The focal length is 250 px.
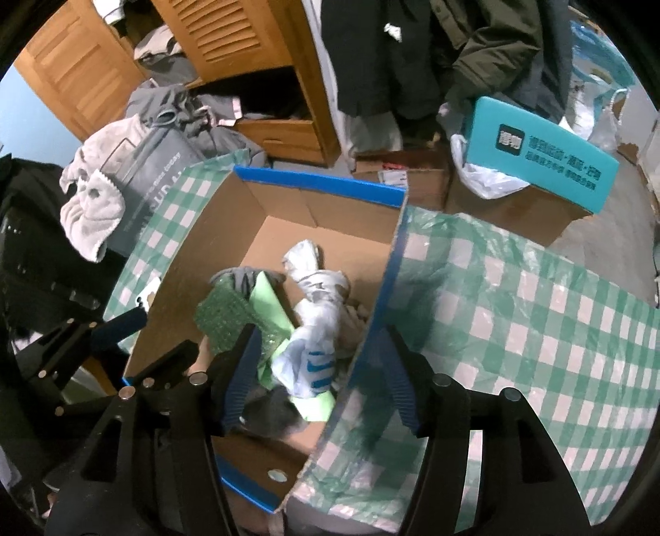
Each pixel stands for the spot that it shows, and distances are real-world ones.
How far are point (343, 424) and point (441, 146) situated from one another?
0.751 meters

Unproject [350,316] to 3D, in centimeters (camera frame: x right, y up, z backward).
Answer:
(3.2, -5.1, -25.5)

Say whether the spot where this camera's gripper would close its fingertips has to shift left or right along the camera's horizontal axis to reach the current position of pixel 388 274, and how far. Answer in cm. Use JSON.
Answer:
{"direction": "right", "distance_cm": 5.8}

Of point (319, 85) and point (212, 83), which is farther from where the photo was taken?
point (212, 83)

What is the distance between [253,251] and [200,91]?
2.797 feet

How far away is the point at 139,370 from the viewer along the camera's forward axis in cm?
23.2

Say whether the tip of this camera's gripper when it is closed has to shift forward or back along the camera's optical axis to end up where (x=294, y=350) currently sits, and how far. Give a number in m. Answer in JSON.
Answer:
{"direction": "forward", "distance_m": 0.084}

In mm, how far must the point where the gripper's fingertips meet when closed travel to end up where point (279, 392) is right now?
158

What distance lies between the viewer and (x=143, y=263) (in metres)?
0.434

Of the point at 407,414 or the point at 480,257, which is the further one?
the point at 480,257

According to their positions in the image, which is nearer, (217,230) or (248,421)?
(248,421)

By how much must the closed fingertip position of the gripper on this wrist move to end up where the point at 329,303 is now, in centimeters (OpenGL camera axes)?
(0.9, -0.1, -12.9)

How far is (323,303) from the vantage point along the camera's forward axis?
259 millimetres

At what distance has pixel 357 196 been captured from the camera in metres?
0.249

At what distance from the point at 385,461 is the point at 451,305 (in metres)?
0.188

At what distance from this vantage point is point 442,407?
0.062 m

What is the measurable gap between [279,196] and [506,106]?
15.85 inches

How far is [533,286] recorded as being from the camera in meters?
0.238

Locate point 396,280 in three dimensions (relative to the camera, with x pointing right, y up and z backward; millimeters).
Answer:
(92, -17, -295)

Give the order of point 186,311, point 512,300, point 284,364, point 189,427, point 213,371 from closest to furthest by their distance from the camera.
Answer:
point 189,427
point 213,371
point 284,364
point 512,300
point 186,311

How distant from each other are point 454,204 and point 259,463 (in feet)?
2.173

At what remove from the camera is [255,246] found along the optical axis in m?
0.375

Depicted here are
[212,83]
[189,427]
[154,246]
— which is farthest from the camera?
[212,83]

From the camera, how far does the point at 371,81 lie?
0.395 meters

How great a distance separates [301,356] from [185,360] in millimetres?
101

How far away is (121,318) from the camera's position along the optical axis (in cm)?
14.6

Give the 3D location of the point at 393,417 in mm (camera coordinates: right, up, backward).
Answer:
(77, -156, -223)
